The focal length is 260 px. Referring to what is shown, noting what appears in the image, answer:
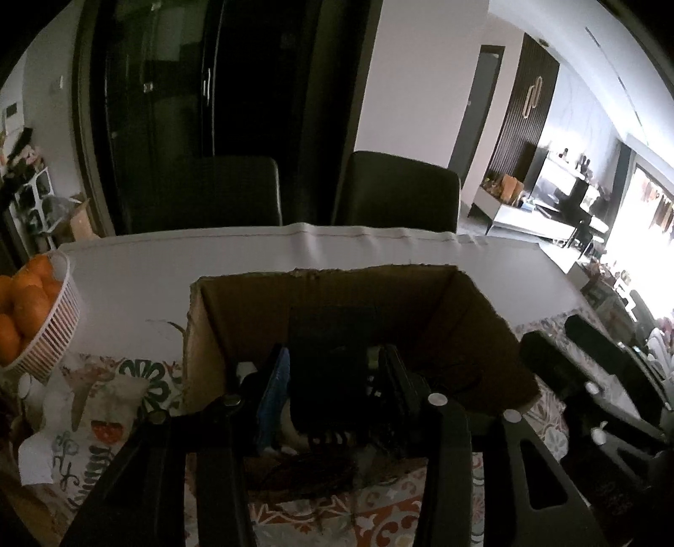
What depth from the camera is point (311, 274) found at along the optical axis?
7.55 inches

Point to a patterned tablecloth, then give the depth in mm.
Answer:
(379, 505), 186 mm

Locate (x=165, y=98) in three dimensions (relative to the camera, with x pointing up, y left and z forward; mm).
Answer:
(936, 840, 821)

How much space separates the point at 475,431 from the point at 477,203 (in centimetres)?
284.0

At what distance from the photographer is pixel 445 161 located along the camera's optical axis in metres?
1.299

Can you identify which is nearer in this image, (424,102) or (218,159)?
(218,159)

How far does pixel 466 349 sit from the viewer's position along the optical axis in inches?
8.69

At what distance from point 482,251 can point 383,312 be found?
0.459 meters

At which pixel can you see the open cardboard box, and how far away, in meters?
(485, 320), 0.198 meters

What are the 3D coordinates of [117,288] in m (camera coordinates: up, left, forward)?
(-0.003, 0.363, 0.322)

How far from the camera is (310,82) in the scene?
1.032m

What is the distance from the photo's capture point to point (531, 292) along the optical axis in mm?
478

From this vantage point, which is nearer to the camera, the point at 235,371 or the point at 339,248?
the point at 235,371

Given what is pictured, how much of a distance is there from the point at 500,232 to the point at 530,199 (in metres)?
0.764

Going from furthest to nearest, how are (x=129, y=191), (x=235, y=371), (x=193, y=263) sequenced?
(x=129, y=191), (x=193, y=263), (x=235, y=371)

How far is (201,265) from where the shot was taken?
38.9cm

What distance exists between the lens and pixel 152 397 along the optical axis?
8.87 inches

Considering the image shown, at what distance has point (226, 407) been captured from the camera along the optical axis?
2.86 inches

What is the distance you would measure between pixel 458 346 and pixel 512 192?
2.566 m
